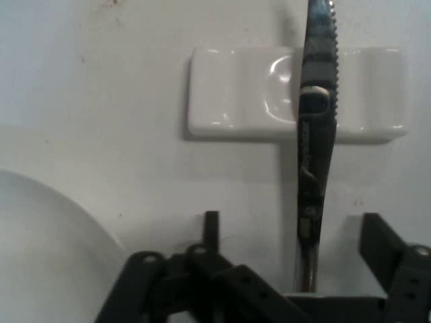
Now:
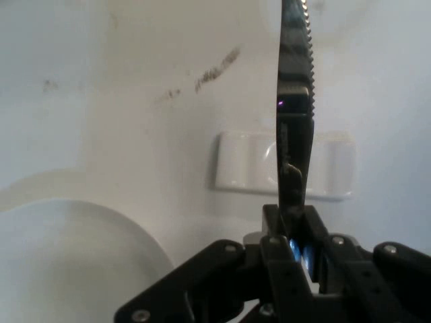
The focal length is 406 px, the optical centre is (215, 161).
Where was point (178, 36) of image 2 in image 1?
out of view
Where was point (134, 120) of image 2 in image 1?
[62, 43]
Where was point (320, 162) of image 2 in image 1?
[352, 82]
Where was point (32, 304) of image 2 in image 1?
out of view
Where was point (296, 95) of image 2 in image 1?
moved
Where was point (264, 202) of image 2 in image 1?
[268, 153]
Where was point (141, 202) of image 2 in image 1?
[81, 166]
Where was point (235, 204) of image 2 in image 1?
[223, 159]
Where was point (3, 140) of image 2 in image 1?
out of view
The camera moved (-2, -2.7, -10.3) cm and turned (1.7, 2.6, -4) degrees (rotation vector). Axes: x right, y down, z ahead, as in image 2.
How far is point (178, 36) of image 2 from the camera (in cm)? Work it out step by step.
In image 1: out of view, so can't triangulate
Depth ~ 30.5 cm
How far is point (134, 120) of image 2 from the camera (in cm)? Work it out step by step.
In image 1: (62, 43)
Lens distortion: small
With the camera's turn undone = (62, 43) rotated by (-1.7, -2.6, 4) degrees = (50, 43)
Disparity in x = 50 - 134 = -84 px
Pixels from centre = 50 - 215 = -165 px
Depth = (focal length * move right - pixels from centre * move ahead) / disparity = (406 * (-2) - (-165) * (-10.3)) / (-84) = (-812 - 1699.5) / (-84) = -2511.5 / (-84) = 29.9 cm
